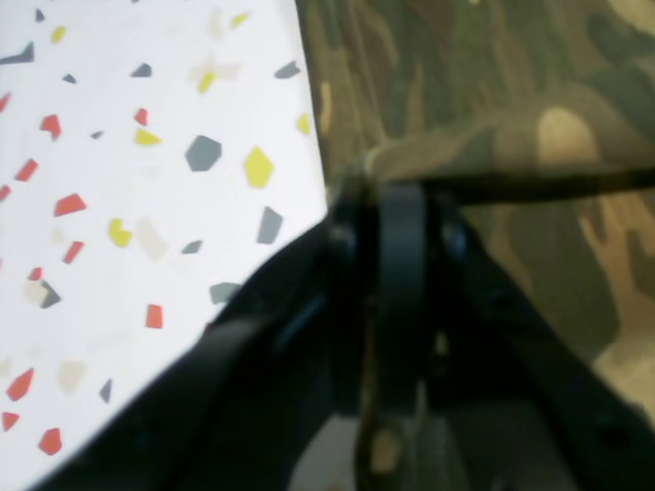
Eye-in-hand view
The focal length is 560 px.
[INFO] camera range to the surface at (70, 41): 218 mm.
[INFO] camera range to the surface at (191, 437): 64 mm.
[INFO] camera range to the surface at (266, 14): 182 mm.
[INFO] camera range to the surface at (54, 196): 202 mm.
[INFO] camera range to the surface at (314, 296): 90 mm.
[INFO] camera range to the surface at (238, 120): 176 mm.
